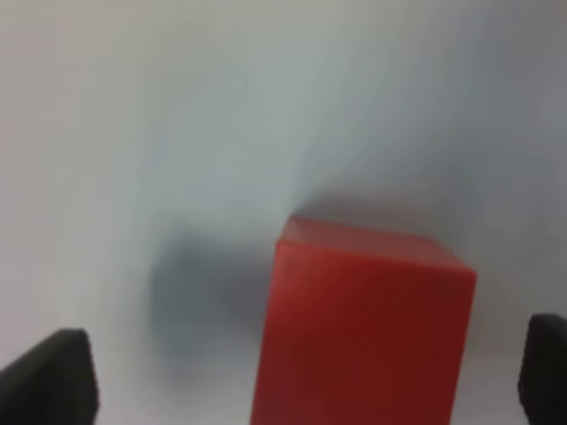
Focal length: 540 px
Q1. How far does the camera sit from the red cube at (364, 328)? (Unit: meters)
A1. about 0.108 m

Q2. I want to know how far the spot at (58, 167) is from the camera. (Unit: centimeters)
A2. about 14.2 cm

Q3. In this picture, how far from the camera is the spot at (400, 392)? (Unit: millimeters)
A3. about 109 mm

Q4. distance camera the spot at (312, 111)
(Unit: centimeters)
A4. about 13.8 cm

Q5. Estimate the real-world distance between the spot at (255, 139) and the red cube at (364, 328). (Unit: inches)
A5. about 2.3 in

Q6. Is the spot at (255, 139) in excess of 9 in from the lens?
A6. no

